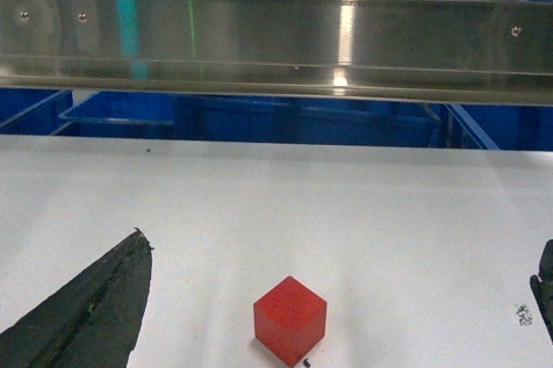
1. What's the approach distance from the fingertips to the magnetic block?
A: 5 inches B: 3 inches
A
2. Which way and how far, horizontally and vertically, to line the fingers up with the magnetic block?
A: left: 1 inch, then down: 7 inches B: left: 1 inch, then up: 7 inches
A
